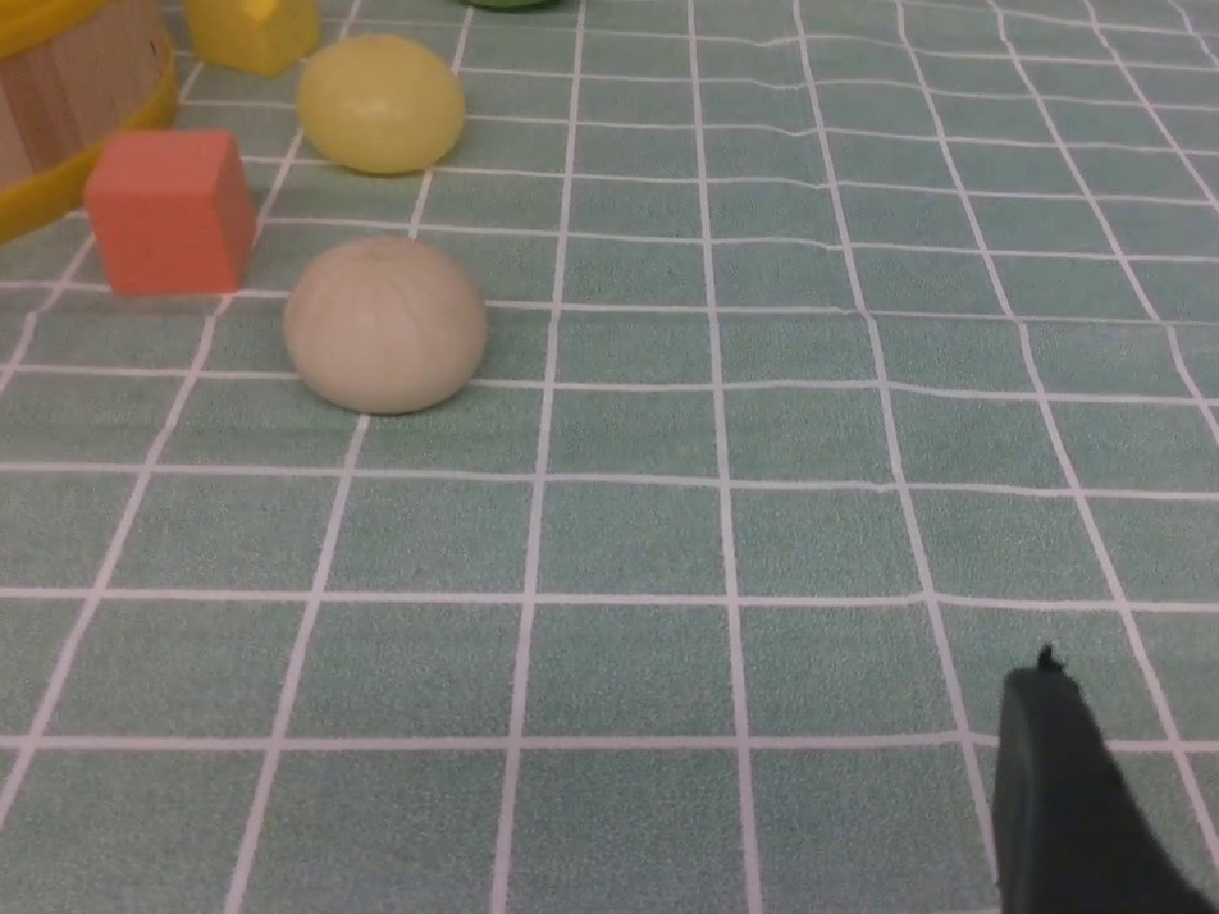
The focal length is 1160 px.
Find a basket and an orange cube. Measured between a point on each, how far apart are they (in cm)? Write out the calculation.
Basket: at (14, 73), depth ≈ 34.4 cm
Orange cube: at (168, 195), depth ≈ 32.9 cm
Difference in the image plane ≈ 6.6 cm
Depth difference = 34.4 − 32.9 = 1.5 cm
Straight-line distance = √(difference in the image plane² + depth difference²) = √(6.6² + 1.5²) = 6.8 cm
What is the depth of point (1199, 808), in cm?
24.0
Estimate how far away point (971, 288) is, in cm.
37.9
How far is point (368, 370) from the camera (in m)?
0.30
